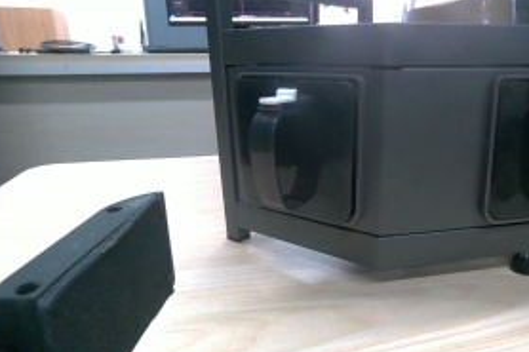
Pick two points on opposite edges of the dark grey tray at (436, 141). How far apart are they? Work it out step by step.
Physical size ≈ 14.7 cm
Edge pixels: (449, 262), (458, 24)
Size in the image = √((458 - 449)² + (262 - 24)²) = 238 px
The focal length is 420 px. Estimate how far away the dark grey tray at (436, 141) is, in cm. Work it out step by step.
Distance = focal length × physical size / size in the image = 420 × 14.7 / 238 = 25.9 cm
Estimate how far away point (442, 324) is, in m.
0.228
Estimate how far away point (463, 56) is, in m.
0.236
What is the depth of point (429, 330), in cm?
22.3
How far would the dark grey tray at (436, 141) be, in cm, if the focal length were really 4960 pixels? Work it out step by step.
Distance = focal length × physical size / size in the image = 4960 × 14.7 / 238 = 306.4 cm
